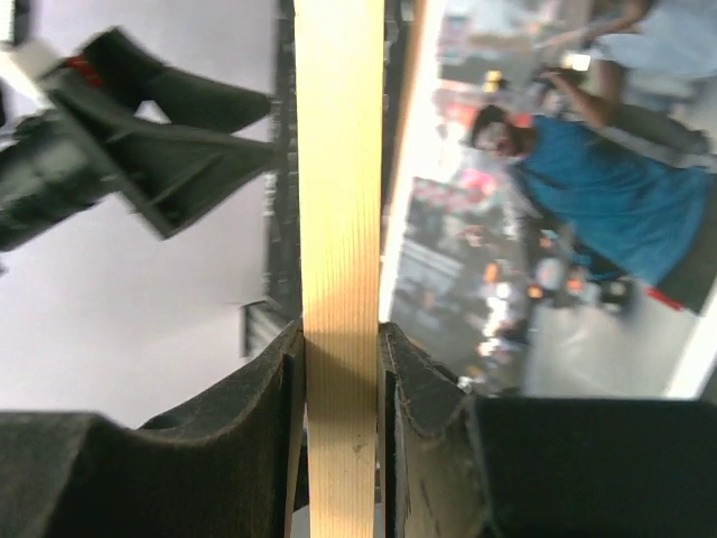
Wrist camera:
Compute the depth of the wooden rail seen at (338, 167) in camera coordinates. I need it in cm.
11.9
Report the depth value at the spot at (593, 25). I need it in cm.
32.4
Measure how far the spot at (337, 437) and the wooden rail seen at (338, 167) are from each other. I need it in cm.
7.7
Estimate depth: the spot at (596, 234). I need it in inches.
13.6
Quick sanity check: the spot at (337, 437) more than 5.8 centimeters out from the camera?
Yes.
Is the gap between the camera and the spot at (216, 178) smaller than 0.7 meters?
Yes.
